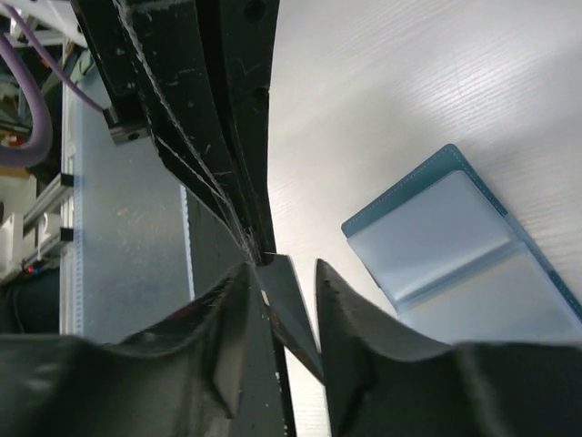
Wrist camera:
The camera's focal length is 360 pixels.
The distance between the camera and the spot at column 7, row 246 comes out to 849mm.
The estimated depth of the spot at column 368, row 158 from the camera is 302mm.
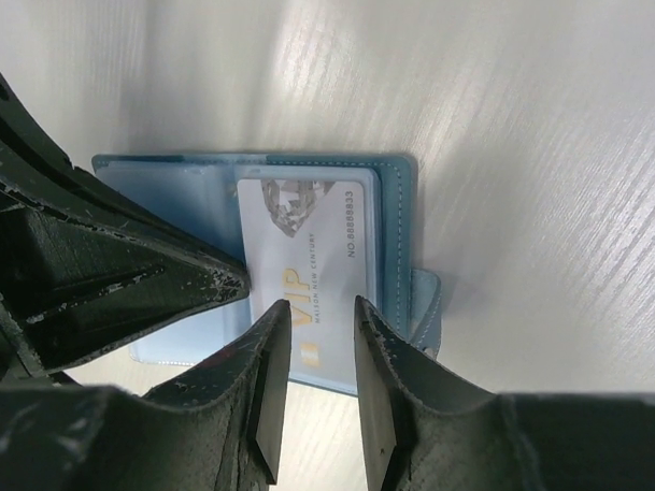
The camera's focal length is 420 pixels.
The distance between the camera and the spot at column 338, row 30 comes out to 143mm.
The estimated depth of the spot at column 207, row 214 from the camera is 182mm.
